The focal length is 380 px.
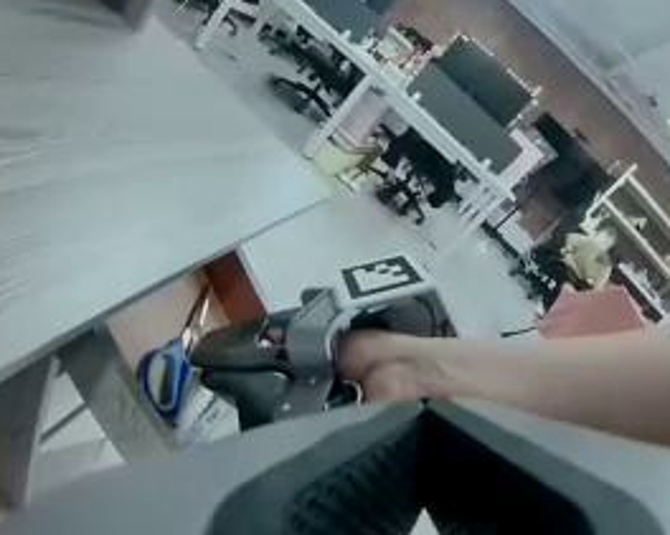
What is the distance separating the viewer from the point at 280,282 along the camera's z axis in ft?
5.077

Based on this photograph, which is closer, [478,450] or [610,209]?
[478,450]

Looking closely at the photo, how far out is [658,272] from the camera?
3.536 m

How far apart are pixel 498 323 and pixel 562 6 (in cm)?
384.0

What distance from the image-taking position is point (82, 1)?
1.225 feet

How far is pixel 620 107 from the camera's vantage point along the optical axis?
3437 millimetres

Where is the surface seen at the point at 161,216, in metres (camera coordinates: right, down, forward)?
(-0.121, -0.033, 0.262)

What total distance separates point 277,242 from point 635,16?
3.781 metres

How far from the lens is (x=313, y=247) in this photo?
1.874 meters

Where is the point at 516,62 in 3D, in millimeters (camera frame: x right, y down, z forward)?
(2062, -2407, 3720)

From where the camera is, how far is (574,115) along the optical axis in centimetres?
365.2

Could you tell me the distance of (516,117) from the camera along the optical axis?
2.002 meters

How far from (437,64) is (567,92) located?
2.676 meters

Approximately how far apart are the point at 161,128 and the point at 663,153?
521.5cm

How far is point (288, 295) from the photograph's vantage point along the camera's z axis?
152.5 centimetres

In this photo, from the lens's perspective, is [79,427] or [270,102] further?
[270,102]

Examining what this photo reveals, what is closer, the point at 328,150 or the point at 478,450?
the point at 478,450

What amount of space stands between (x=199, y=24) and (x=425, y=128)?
2393mm

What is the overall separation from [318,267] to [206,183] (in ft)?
4.779

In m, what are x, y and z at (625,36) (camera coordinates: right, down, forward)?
(2.968, -2.403, 2.810)

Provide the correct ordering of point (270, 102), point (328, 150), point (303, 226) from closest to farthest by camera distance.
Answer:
point (303, 226), point (328, 150), point (270, 102)

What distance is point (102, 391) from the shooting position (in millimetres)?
270

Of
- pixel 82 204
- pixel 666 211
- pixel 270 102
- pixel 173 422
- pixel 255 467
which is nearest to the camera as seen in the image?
pixel 255 467
